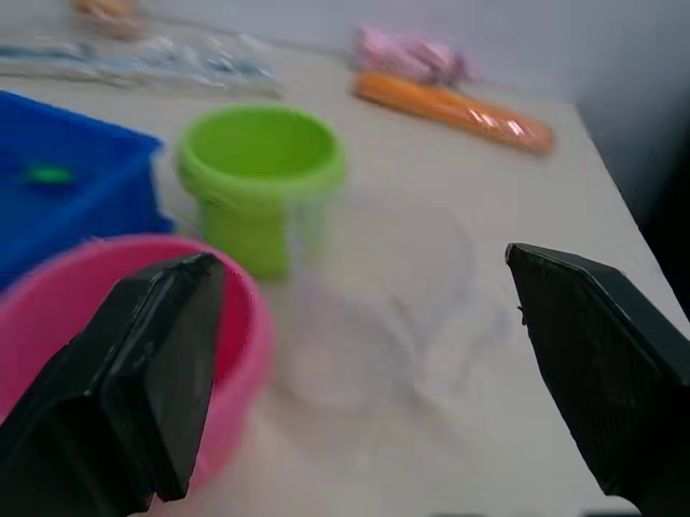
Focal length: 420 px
**whether the spot at pixel (21, 68) is farther from the viewer than the spot at pixel (231, 57)
Return a boolean.**
False

**What depth would a depth sensor at the camera report for the spot at pixel (201, 166)? Round it.**
0.25 m.

**How far does the spot at pixel (201, 166) sit from the spot at pixel (447, 75)? Round it.**
0.48 m.

**Kindly provide the distance between the spot at pixel (140, 448) and the spot at pixel (58, 66). Round it.**
0.57 m.

**Note to self: check how much farther the spot at pixel (166, 224) is from the camera than the spot at pixel (140, 448). Round it.**
0.26 m.

